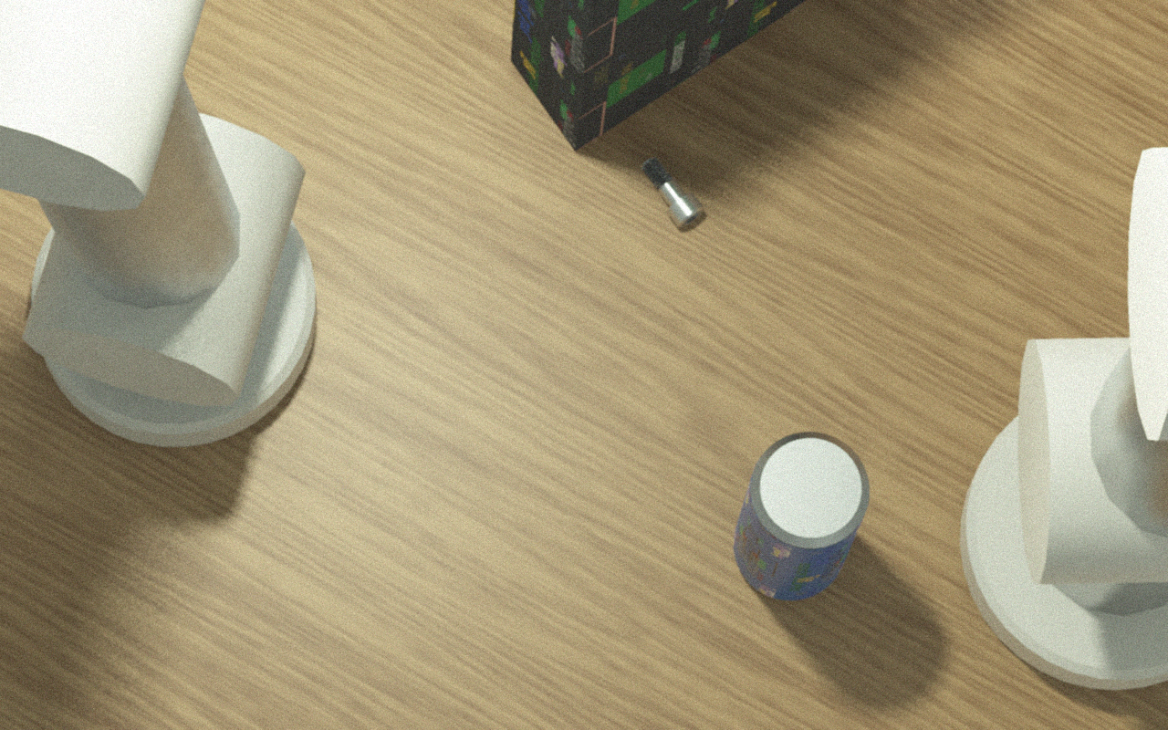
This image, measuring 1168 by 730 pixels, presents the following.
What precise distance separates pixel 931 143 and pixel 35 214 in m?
0.430

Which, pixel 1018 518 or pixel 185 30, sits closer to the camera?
pixel 185 30

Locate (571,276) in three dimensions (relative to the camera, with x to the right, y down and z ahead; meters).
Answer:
(-0.006, -0.042, 2.295)

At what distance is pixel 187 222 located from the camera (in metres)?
2.037

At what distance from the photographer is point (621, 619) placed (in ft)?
7.407

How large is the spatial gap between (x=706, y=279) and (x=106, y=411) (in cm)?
29.3

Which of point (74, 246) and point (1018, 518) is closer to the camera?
point (74, 246)

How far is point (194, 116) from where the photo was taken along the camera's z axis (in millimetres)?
1988

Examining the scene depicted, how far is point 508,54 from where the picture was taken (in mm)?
2320

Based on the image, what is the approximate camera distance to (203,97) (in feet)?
7.580

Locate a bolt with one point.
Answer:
(672,193)

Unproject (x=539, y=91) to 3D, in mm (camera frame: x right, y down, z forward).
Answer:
(-21, -130, 2299)

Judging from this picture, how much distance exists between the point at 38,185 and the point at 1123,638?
1.986ft

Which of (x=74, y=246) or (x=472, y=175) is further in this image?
(x=472, y=175)

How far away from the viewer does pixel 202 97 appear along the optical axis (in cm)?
231.0

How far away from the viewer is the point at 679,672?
88.69 inches

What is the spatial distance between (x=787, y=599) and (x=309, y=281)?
268 millimetres

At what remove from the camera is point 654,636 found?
225.6 centimetres
